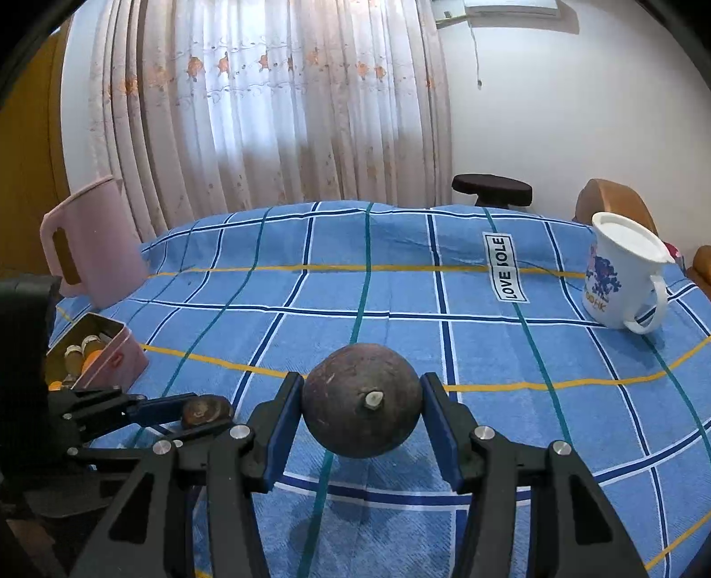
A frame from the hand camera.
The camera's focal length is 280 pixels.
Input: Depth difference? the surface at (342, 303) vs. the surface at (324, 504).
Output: 0.157 m.
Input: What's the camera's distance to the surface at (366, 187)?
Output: 1.586 m.
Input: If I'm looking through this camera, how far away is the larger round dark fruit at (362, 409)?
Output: 0.089 m.
